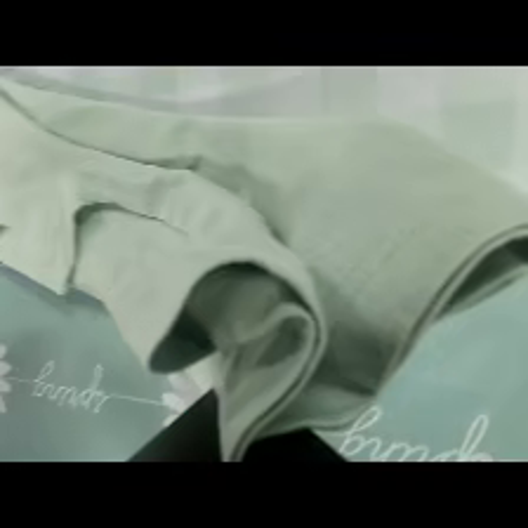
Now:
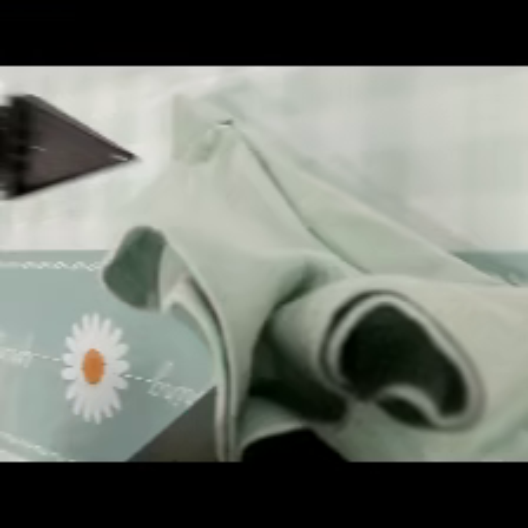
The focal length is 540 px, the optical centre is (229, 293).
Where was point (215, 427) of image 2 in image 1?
on the gripper
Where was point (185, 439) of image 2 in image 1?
on the gripper
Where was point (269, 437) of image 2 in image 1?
on the gripper
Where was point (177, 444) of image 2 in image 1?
on the gripper
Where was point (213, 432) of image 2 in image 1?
on the gripper
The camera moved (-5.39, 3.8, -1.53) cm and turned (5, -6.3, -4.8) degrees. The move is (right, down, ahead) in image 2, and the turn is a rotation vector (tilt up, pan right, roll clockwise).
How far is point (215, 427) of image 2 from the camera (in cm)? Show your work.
Same point in image 1: it moves with the camera, so can't triangulate
Depth ≈ 15.5 cm
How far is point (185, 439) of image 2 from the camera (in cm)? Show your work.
Same point in image 1: it moves with the camera, so can't triangulate
Depth ≈ 14.4 cm
